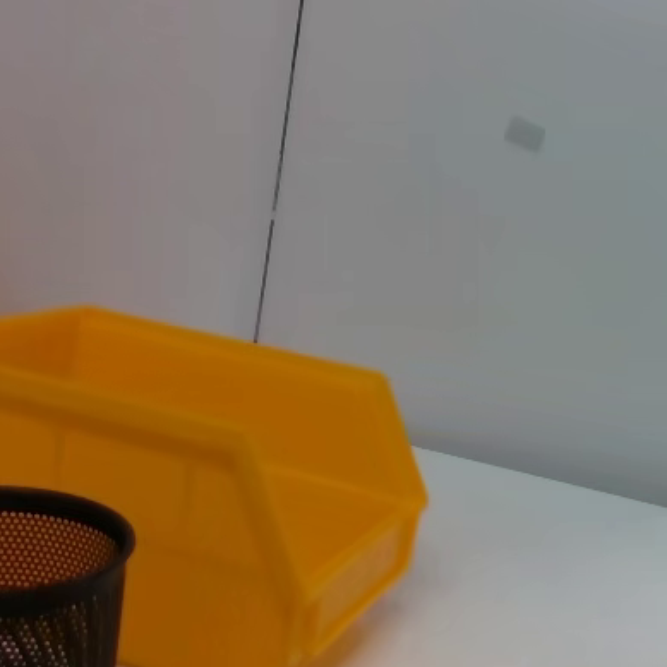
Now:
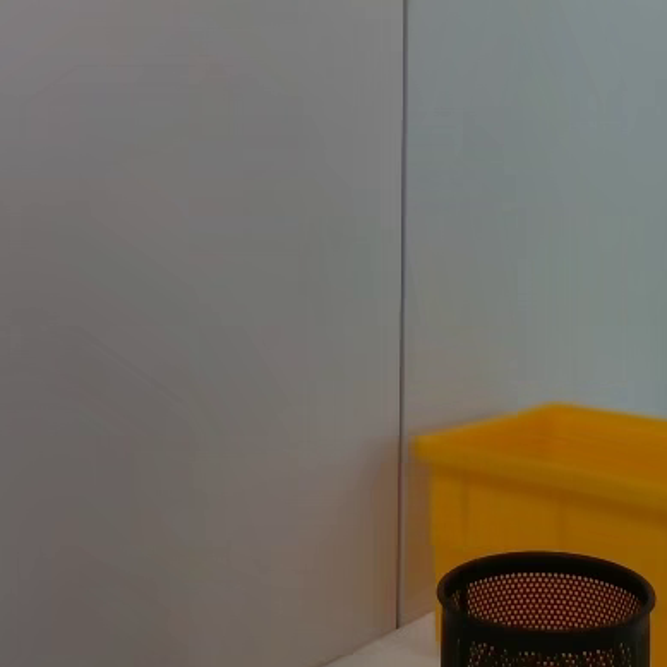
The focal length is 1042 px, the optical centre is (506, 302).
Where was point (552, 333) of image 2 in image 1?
[98, 226]
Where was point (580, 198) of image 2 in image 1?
[148, 72]
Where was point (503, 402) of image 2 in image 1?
[20, 300]
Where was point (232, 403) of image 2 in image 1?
out of view
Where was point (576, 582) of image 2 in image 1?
[48, 523]
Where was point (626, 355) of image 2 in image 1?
[193, 261]
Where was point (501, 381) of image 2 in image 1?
[20, 275]
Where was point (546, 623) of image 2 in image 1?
[2, 572]
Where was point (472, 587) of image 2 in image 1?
out of view
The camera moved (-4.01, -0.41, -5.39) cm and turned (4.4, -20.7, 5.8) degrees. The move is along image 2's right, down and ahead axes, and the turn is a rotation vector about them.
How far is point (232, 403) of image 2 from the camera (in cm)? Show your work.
In image 1: out of view, so can't triangulate
Depth ~ 48.9 cm
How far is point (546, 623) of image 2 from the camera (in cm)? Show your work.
In image 1: (2, 572)
Lens distortion: too large to triangulate
Depth ~ 43.6 cm
